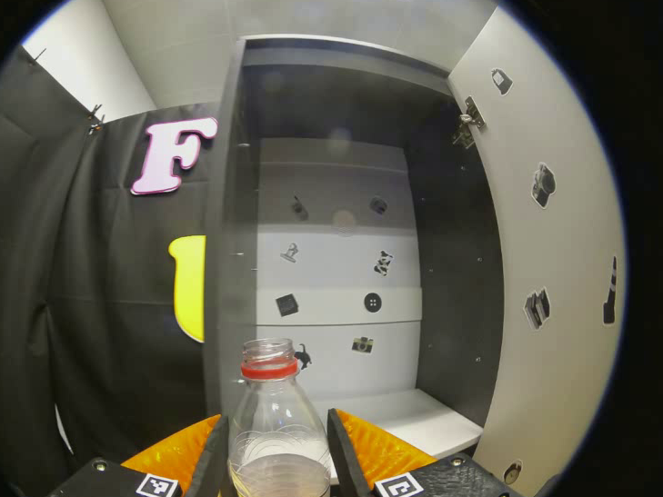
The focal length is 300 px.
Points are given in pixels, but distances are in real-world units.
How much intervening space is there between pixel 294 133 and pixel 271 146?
0.063 metres

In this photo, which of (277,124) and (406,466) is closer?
(406,466)

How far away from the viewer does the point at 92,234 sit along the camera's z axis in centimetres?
70.4

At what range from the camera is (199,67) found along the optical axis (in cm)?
189.0

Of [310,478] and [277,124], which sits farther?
[277,124]

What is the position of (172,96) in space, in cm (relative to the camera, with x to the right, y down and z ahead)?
(-149.9, -183.2, 223.8)

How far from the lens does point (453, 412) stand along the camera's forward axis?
0.376 m

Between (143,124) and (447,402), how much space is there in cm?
142.0

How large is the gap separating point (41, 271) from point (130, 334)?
497 mm

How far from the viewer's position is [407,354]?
1.912ft

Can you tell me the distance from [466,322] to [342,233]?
0.318 metres

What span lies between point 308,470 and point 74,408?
100.7 cm

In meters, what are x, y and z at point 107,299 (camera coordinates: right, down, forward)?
(-0.643, 0.158, 0.642)

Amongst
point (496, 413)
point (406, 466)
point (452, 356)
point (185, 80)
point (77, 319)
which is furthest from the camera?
point (185, 80)

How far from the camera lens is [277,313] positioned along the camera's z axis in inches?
21.34

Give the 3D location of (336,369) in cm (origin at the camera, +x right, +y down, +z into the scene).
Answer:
(1.9, 28.0, 54.9)

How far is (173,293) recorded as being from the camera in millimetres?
689

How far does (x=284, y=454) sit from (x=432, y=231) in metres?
0.530

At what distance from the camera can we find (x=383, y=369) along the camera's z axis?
1.866 feet

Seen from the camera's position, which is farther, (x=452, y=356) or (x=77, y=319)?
(x=77, y=319)

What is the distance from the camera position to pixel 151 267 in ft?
2.296

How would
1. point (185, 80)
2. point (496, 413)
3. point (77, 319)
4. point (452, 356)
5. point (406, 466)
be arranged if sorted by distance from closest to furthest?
point (406, 466)
point (496, 413)
point (452, 356)
point (77, 319)
point (185, 80)

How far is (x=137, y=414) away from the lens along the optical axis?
57.4cm
